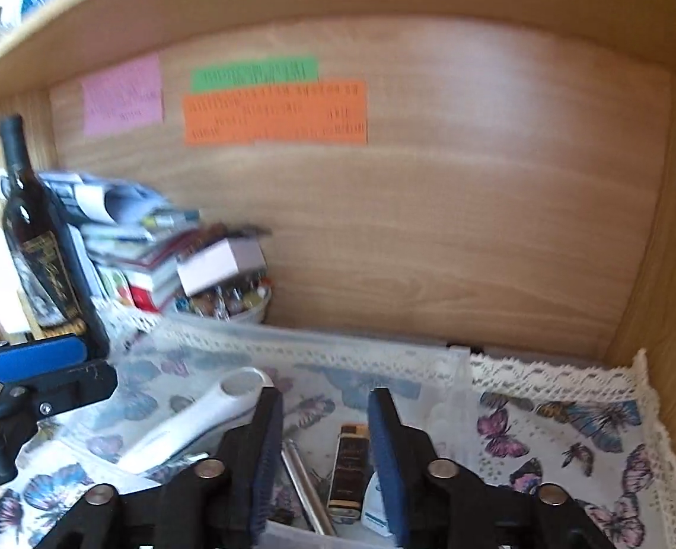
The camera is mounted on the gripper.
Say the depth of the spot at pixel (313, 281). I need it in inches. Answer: 16.4 inches
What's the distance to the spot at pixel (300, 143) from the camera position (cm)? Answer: 35.4 centimeters
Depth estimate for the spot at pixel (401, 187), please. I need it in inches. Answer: 13.8 inches
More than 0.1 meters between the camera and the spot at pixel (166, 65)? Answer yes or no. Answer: yes
